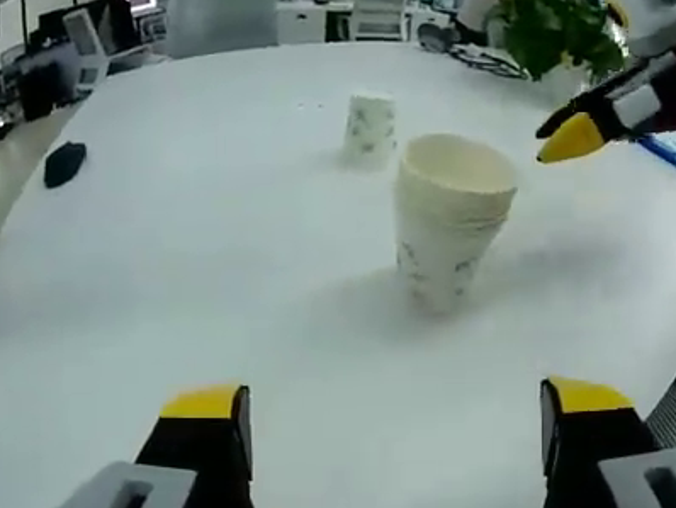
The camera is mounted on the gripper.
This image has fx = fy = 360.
Input: Trimming a strip off just one side edge, which side, right or left, would you crop to cut out the paper cup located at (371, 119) but keep the plant?
Output: Left.
Input: Would tapping the plant from the right move it closer to the middle of the image?
Output: Yes.
Input: In top-left-origin pixel coordinates, is the y of the paper cup minus the y of the plant positive or negative?
Output: Positive.
Input: Would the plant need a longer hook than the paper cup to pull it in to the camera?
Output: Yes.
Input: Consider two claims. First: the paper cup is farther from the lens than the plant. Second: the plant is farther from the lens than the paper cup. Which one is wrong, the first claim or the second claim?
Output: The first claim.
